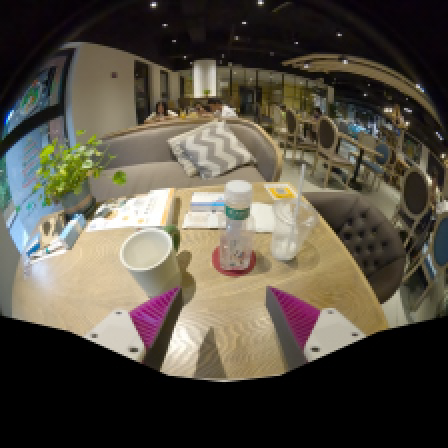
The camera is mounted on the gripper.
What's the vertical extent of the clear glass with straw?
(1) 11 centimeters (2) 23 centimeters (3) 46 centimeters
1
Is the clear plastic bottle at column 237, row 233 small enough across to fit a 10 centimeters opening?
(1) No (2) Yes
2
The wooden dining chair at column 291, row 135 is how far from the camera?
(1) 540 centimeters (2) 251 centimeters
2
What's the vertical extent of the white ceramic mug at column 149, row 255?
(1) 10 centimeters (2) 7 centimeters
1
